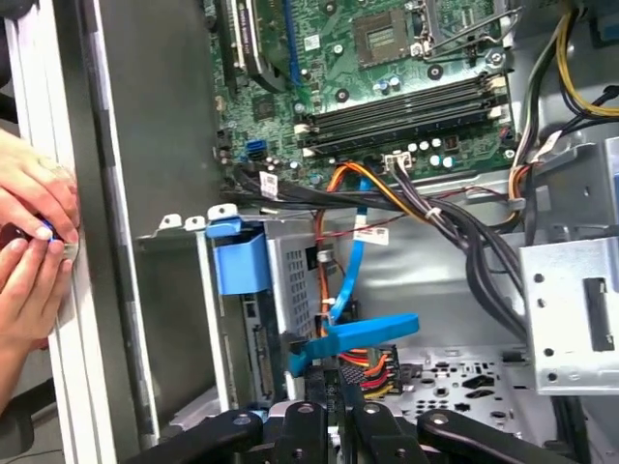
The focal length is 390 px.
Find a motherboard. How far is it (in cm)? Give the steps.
Position in the image: (374, 82)
Opposite edges: (216, 94), (509, 94)
Size in pixels = 509 - 216 = 293 px
True size ≈ 24.9 cm
Distance = focal length · true size / size in pixels = 390 · 24.9 / 293 = 33.1 cm
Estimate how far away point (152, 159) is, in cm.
25.3
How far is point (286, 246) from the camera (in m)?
0.228
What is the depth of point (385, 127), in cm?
30.2
